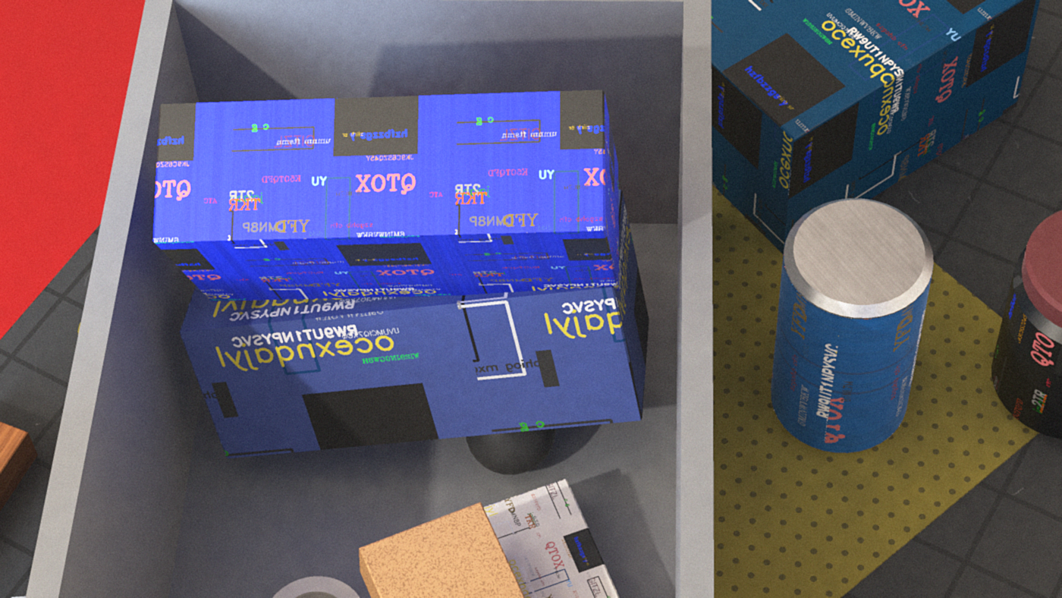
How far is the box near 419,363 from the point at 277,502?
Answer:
approx. 117 millimetres
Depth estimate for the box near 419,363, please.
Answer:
approx. 965 millimetres
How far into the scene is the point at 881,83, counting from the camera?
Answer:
approx. 1046 millimetres
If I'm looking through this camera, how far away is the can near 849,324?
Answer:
approx. 942 millimetres
